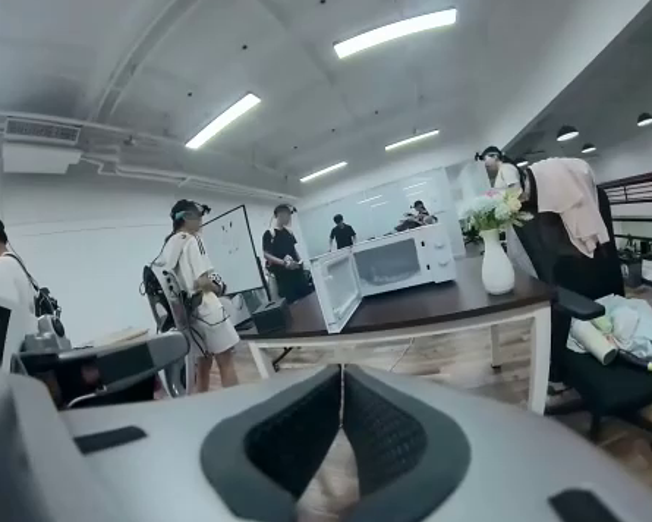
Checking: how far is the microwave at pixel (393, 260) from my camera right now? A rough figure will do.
0.97 m
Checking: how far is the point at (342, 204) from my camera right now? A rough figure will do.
6.11 m
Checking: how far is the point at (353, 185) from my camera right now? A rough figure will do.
6.03 m
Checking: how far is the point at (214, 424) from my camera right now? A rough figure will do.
0.06 m
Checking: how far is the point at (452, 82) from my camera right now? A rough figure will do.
3.39 m
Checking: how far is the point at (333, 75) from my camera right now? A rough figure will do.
3.08 m
